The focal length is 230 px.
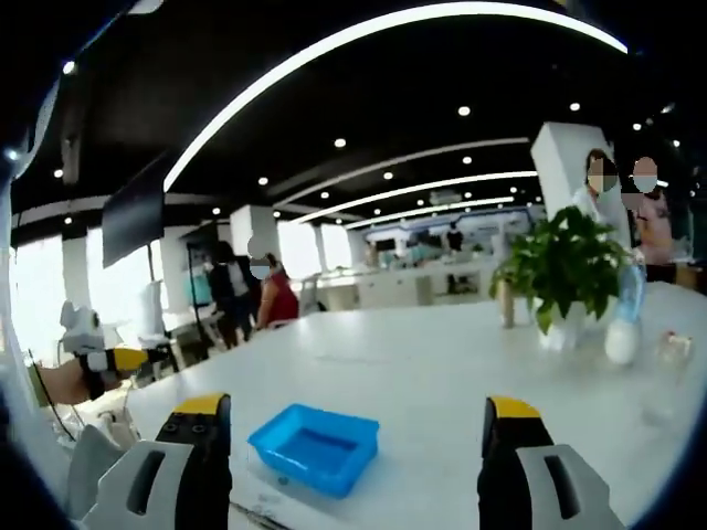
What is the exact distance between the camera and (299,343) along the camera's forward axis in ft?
2.097

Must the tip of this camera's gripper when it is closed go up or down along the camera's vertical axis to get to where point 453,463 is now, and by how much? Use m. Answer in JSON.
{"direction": "down", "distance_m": 0.169}

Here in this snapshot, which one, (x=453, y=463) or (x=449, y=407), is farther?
(x=449, y=407)

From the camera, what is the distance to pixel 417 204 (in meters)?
4.802

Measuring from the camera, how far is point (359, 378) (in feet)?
1.472

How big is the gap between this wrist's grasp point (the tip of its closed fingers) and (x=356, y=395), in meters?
0.304

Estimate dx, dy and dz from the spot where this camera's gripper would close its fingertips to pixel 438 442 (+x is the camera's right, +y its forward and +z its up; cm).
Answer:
(11.0, 13.1, -16.1)

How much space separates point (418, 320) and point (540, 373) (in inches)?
16.62

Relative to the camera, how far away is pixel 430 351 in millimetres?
514

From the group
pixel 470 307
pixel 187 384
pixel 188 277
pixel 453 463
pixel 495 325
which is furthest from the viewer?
pixel 188 277

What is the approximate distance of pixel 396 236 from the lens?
4652 millimetres

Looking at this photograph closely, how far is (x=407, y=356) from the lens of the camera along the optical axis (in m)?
0.514

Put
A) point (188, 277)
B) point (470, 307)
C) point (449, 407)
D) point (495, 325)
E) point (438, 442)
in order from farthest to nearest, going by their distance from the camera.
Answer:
1. point (188, 277)
2. point (470, 307)
3. point (495, 325)
4. point (449, 407)
5. point (438, 442)

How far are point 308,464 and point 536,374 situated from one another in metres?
0.427

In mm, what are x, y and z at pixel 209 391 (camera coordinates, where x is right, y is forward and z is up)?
(-327, 406, -243)

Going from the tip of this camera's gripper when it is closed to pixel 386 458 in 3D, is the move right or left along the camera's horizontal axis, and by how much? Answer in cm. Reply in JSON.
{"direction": "right", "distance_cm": 3.6}

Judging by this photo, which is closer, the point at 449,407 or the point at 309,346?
the point at 449,407

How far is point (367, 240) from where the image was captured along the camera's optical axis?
185.16 inches

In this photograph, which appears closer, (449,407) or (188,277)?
(449,407)

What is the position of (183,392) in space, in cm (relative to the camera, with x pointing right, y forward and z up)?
(-39.8, 38.8, -25.5)

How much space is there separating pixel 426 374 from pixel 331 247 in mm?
4094

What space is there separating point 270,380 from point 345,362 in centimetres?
17.6

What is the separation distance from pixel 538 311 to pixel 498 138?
3.746 meters

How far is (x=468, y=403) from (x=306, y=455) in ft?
0.872

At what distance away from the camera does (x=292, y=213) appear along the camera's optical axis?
4.526 metres

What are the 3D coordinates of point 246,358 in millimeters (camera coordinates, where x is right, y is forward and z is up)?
(-295, 563, -206)

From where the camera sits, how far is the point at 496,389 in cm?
33.2
